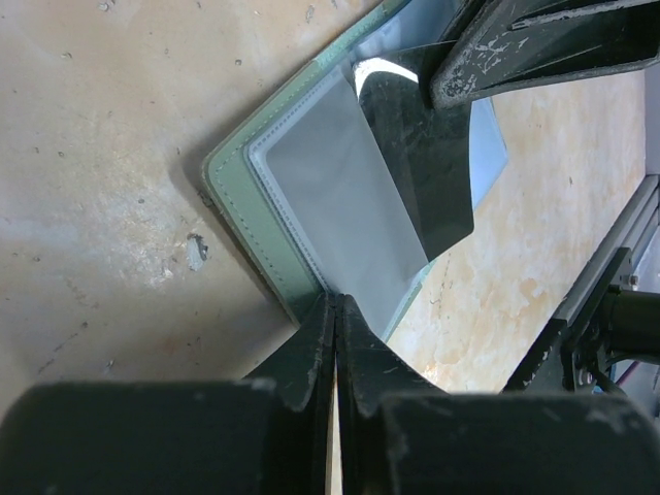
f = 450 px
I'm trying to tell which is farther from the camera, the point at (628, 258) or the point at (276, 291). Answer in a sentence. My answer is the point at (628, 258).
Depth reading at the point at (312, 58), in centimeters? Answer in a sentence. I'd estimate 15 centimeters.
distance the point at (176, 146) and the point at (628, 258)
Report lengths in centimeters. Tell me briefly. Roughly 49 centimeters in a straight line.
